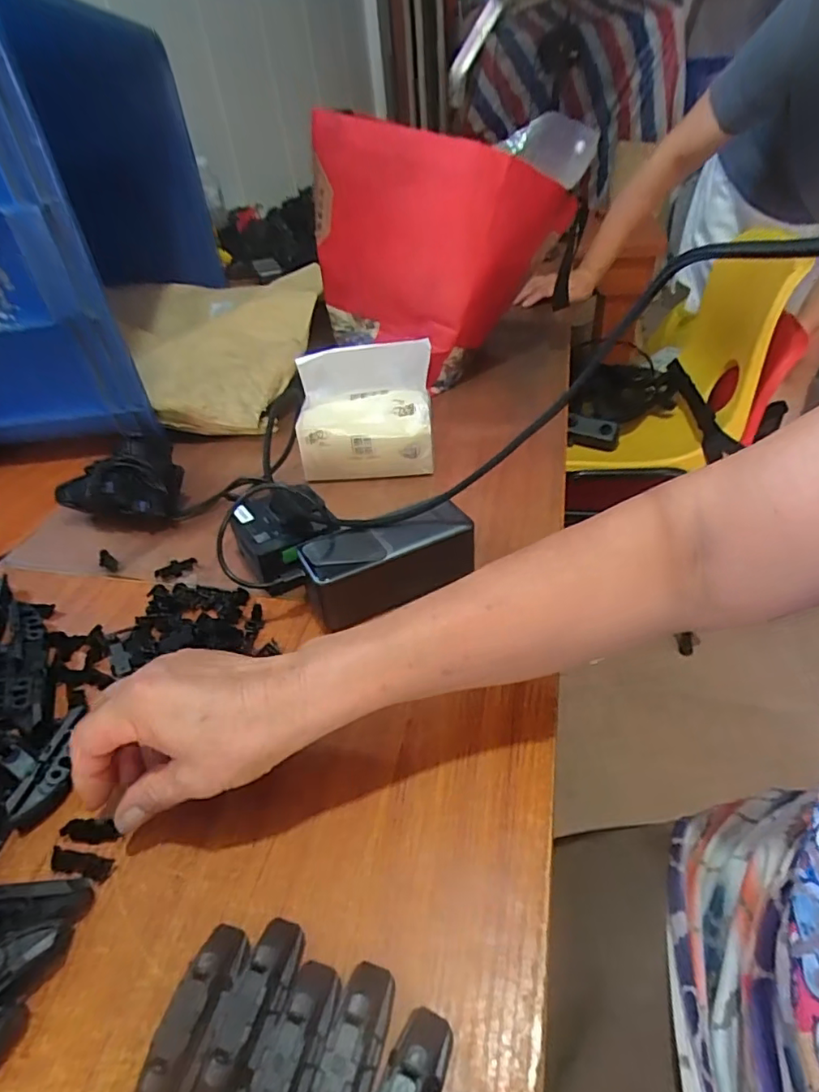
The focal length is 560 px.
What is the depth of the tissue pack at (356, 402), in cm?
55.3
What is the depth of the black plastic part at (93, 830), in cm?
31.4
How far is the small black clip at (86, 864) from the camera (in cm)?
30.1
